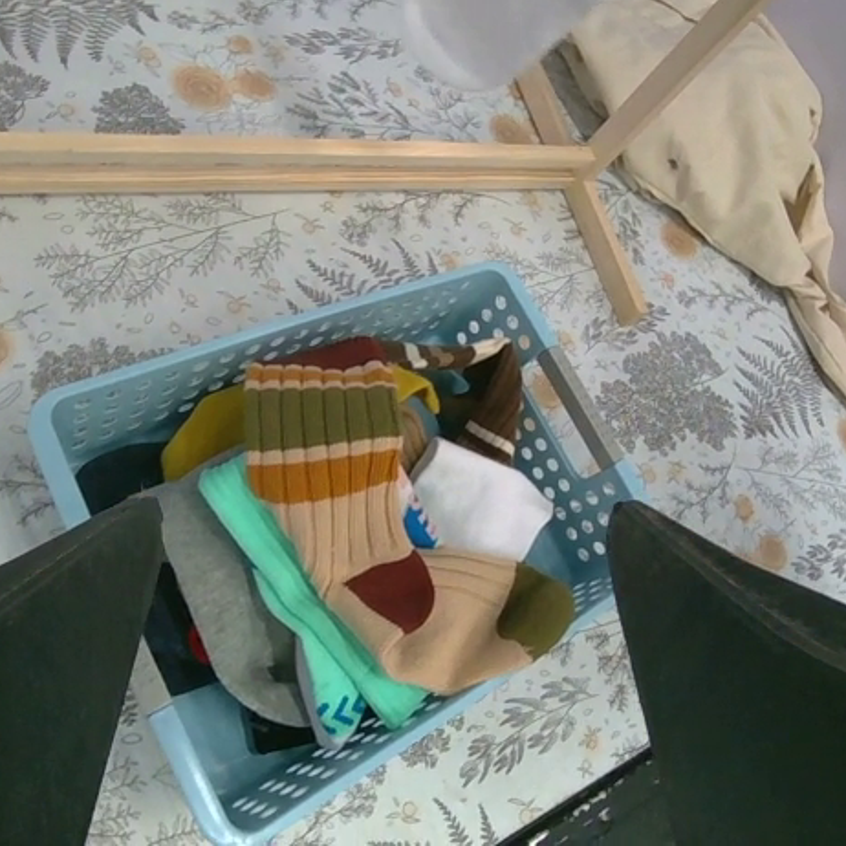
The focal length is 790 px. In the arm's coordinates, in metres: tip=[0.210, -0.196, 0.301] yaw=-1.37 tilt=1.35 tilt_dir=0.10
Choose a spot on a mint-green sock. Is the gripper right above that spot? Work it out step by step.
Mint-green sock: at (293, 603)
Spot straight below the gripper: (164, 686)
Error right in the picture ~ 0.047 m
Error up in the picture ~ 0.034 m
Picture right, in the arm's axes = (cos(yaw), sin(yaw)) = (cos(-1.37), sin(-1.37)) = (0.199, -0.980)
Picture up, in the arm's axes = (-sin(yaw), cos(yaw)) = (0.980, 0.199)
Move = error right * picture right + error up * picture up = 0.047 * (0.199, -0.980) + 0.034 * (0.980, 0.199) = (0.043, -0.039) m
Goal = tip + move = (0.210, -0.196) + (0.043, -0.039) = (0.253, -0.235) m
Length of the move = sqrt(0.043**2 + (-0.039)**2) = 0.058 m
Lined up (within 0.02 m)? 0.058 >= 0.02, so no
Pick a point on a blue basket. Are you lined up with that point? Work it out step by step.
Blue basket: at (401, 314)
Spot straight below the gripper: (164, 686)
Error right in the picture ~ 0.107 m
Error up in the picture ~ 0.216 m
Picture right, in the arm's axes = (cos(yaw), sin(yaw)) = (cos(-1.37), sin(-1.37)) = (0.199, -0.980)
Picture up, in the arm's axes = (-sin(yaw), cos(yaw)) = (0.980, 0.199)
Move = error right * picture right + error up * picture up = 0.107 * (0.199, -0.980) + 0.216 * (0.980, 0.199) = (0.233, -0.062) m
Goal = tip + move = (0.210, -0.196) + (0.233, -0.062) = (0.443, -0.258) m
Length of the move = sqrt(0.233**2 + (-0.062)**2) = 0.241 m
Lined up (within 0.02 m)? 0.241 >= 0.02, so no
